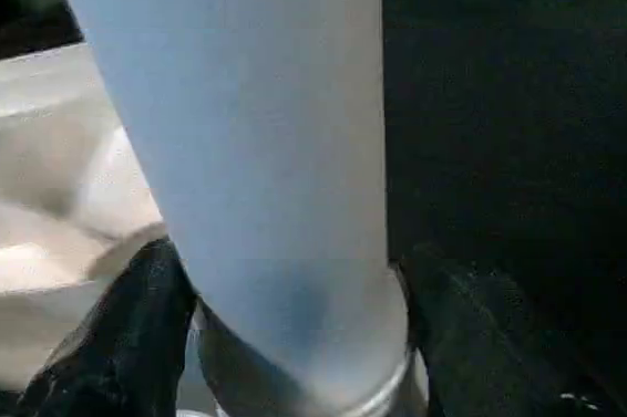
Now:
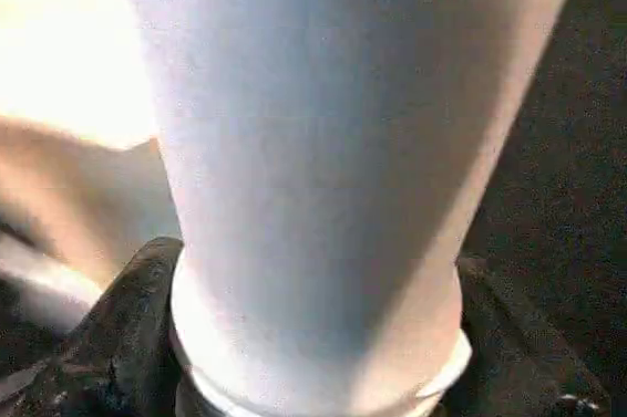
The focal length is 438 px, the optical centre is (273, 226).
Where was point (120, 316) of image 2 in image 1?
on the gripper
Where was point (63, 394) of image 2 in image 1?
on the gripper
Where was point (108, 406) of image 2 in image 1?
on the gripper
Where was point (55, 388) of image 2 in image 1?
on the gripper
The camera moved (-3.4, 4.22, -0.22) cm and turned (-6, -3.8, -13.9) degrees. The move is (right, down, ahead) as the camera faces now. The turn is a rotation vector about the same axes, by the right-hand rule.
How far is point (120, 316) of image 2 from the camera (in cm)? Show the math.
In image 1: it moves with the camera, so can't triangulate
Depth by eye ≈ 7.0 cm
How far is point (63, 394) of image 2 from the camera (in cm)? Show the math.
In image 1: it moves with the camera, so can't triangulate
Depth by eye ≈ 5.7 cm
